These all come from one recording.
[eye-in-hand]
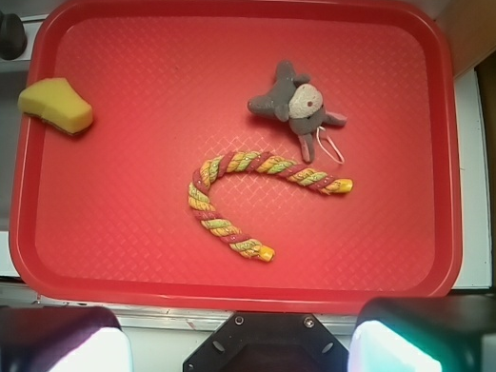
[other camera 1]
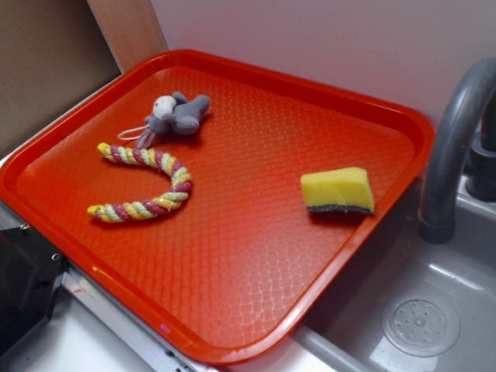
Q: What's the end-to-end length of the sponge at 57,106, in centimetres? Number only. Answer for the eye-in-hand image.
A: 7.6
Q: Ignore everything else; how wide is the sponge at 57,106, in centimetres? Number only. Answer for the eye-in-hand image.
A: 4.7
